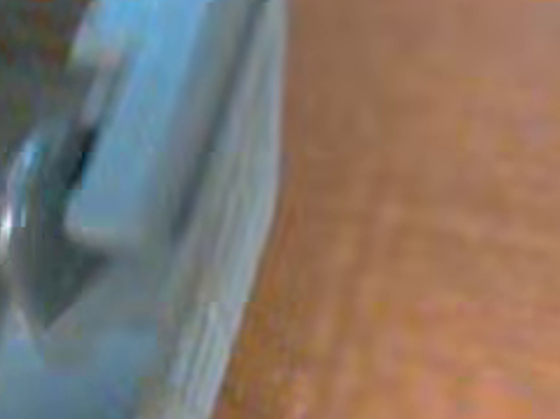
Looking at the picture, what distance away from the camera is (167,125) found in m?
0.072

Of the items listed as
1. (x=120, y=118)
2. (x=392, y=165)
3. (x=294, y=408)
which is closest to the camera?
(x=120, y=118)

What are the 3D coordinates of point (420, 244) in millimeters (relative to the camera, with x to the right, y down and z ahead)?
(62, 17, 358)

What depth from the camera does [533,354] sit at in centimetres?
33.6

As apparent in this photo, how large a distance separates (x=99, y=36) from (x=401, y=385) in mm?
283

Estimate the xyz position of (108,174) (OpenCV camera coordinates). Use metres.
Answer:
(-0.016, -0.003, 0.070)

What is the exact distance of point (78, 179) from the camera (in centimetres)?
7.0

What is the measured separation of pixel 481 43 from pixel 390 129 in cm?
6.2

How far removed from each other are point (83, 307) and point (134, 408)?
0.037 ft

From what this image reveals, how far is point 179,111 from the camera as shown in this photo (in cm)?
7.3

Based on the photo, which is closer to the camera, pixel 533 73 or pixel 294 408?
pixel 294 408

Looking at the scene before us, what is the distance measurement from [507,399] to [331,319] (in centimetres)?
7.9

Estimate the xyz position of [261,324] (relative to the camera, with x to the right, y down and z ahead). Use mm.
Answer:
(-9, 53, 349)

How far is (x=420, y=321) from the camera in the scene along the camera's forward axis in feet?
1.132

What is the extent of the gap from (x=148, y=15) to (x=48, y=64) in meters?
0.319

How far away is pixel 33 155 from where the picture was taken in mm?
67

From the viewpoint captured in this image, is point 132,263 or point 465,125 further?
point 465,125

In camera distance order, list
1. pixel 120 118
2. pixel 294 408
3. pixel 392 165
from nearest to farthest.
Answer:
pixel 120 118 < pixel 294 408 < pixel 392 165

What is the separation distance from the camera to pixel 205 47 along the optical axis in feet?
0.252

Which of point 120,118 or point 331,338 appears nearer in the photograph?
point 120,118

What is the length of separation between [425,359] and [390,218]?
6.7 centimetres

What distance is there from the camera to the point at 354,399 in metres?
0.334

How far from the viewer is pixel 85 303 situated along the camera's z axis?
0.244 ft
